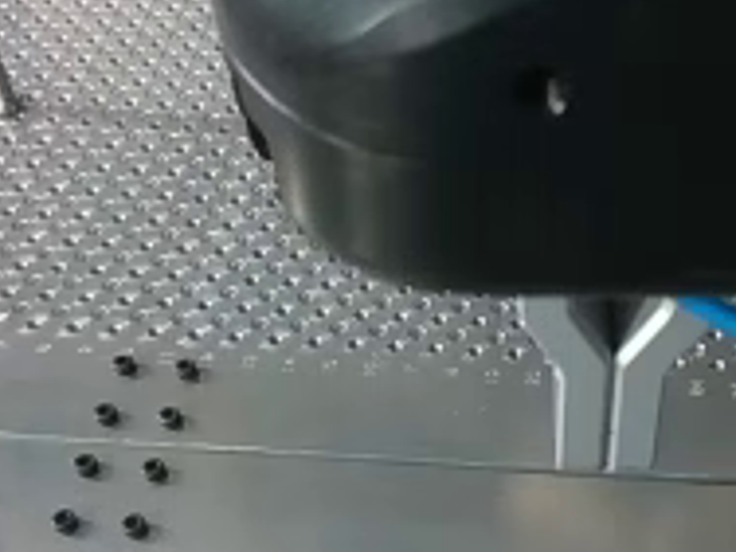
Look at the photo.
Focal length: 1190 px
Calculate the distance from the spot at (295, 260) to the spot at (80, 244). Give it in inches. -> about 4.5 inches
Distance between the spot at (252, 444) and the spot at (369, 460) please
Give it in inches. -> about 2.2 inches
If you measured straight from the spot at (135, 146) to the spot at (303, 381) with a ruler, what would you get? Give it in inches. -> about 8.3 inches
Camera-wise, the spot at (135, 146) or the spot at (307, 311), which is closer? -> the spot at (307, 311)
